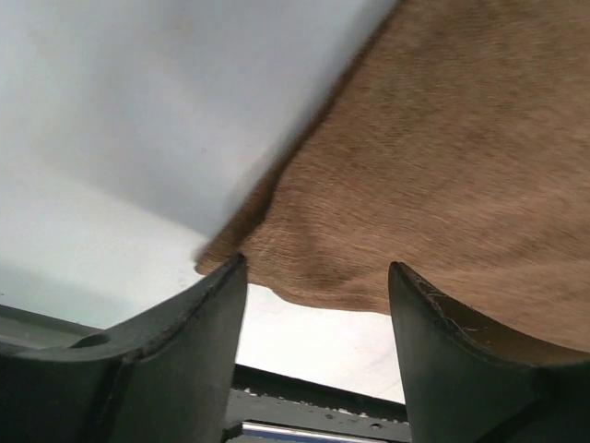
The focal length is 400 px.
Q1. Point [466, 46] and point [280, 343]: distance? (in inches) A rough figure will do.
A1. Around 7 inches.

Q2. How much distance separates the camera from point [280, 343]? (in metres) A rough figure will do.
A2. Around 0.22 metres.

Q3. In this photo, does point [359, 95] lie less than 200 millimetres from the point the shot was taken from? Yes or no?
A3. Yes.

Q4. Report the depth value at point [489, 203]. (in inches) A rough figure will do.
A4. Around 6 inches.

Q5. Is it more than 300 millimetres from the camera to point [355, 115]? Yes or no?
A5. No.

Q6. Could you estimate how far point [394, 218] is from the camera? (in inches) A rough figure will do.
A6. Around 6 inches.

